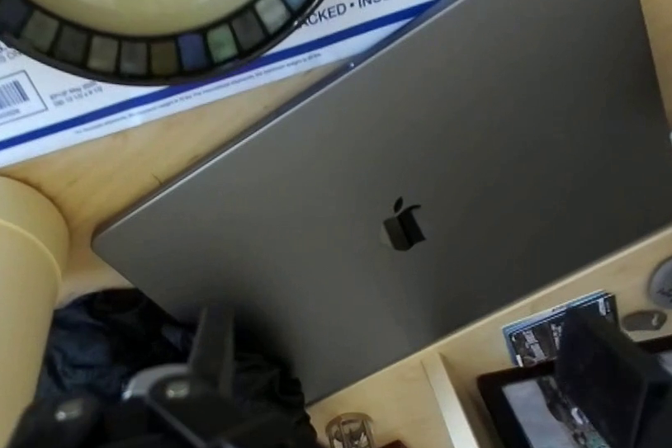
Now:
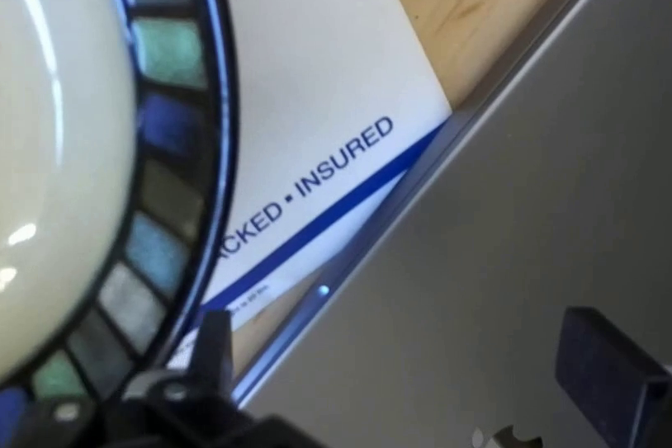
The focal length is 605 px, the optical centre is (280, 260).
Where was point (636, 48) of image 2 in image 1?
out of view
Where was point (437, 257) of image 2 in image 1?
[415, 74]
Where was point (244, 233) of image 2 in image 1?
[322, 15]
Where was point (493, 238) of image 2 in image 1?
[449, 76]
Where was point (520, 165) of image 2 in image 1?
[477, 37]
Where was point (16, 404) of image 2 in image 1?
[190, 43]
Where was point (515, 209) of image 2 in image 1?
[466, 63]
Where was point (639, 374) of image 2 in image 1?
on the gripper
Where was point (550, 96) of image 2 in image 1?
[506, 2]
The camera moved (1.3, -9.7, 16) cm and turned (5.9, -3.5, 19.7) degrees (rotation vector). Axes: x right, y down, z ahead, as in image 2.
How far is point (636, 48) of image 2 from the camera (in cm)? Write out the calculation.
In image 1: out of view, so can't triangulate
Depth ≈ 18.8 cm
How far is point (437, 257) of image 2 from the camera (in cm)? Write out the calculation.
In image 1: (415, 74)
Lens distortion: small
With the camera's turn undone = (415, 74) rotated by (-5.9, 3.5, -19.7) degrees = (390, 98)
Parallax in y = 98 - 257 = -159 px
Pixels from centre = 98 - 260 = -162 px
Depth = (focal length · move down - pixels from centre · move ahead) / parallax = (605 · (-9.7) - (-162) · 16) / (-159) = (-5868.5 - (-2592)) / (-159) = -3276.5 / (-159) = 20.6 cm
